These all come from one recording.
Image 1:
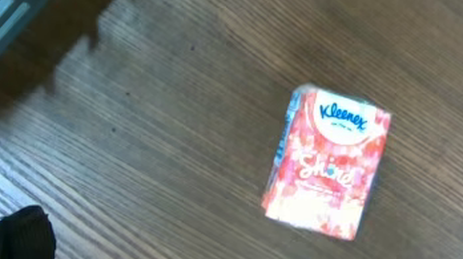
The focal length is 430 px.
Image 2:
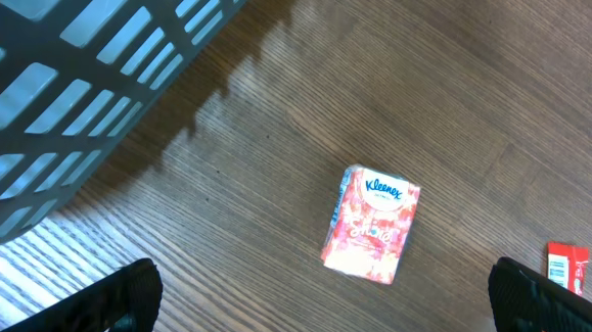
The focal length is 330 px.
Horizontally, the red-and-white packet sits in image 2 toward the right.
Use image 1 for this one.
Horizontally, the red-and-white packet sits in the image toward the right.
